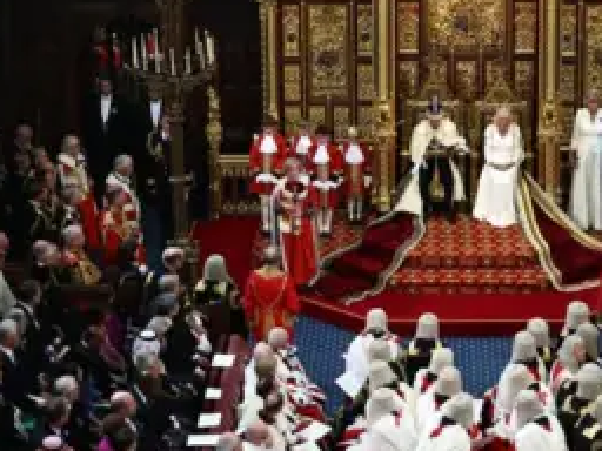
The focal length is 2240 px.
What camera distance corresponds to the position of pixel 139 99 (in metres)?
29.7

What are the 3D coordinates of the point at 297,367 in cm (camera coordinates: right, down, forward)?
(-3, 138, 2189)

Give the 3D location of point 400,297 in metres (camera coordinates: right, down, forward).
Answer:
(1.15, 0.83, 25.97)

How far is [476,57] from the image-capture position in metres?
28.8

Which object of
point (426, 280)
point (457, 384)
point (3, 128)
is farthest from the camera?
point (3, 128)

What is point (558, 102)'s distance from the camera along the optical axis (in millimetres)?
28942

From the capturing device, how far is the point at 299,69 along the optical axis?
29.4 m

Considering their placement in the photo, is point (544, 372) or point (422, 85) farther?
point (422, 85)

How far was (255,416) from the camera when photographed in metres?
19.7

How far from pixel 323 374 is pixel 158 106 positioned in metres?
6.10

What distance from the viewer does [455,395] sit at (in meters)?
19.4

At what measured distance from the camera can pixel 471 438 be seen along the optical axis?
19720 millimetres

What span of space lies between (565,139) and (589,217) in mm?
1477

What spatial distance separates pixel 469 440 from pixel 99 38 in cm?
1312

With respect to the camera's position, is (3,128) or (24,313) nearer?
(24,313)

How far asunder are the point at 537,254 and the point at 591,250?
665 millimetres

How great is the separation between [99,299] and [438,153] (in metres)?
5.64

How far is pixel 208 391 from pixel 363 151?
8440 millimetres

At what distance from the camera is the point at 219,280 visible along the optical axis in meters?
22.9

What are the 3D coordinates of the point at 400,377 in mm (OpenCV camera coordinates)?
(924, 1403, 20800)

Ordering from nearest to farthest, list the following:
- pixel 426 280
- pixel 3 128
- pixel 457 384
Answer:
1. pixel 457 384
2. pixel 426 280
3. pixel 3 128

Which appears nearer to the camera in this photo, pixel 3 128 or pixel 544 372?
pixel 544 372

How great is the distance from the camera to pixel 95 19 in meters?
30.8
